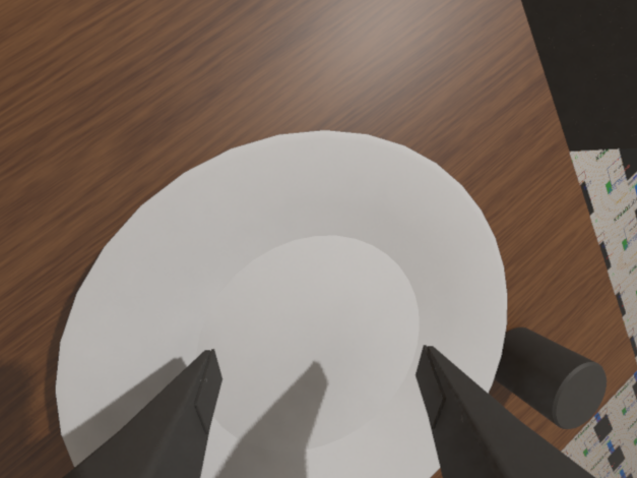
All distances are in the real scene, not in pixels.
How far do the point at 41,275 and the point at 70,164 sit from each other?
0.132ft

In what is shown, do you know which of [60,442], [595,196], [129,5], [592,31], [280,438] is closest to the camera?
[129,5]

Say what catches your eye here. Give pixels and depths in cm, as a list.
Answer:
- plate [291,309]: 13.8 cm
- cylinder [551,377]: 15.7 cm

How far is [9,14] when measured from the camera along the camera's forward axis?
3.69 inches

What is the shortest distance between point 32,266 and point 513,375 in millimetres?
227

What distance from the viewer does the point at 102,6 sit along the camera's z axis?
100 millimetres

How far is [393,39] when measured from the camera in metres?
0.132

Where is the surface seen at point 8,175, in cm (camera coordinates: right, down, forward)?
(-10.0, -2.0, 10.1)

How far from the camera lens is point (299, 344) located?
0.142m

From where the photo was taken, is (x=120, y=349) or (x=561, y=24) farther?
(x=561, y=24)

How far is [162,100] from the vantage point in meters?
0.110

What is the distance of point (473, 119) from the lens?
15.2cm

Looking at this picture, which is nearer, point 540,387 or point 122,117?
point 122,117

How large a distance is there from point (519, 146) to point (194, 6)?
16.2 centimetres

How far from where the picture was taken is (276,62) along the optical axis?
119 mm

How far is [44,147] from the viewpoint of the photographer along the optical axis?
103 millimetres

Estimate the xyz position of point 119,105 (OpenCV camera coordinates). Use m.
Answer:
(-0.068, -0.045, 0.107)

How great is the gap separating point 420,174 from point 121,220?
0.380ft
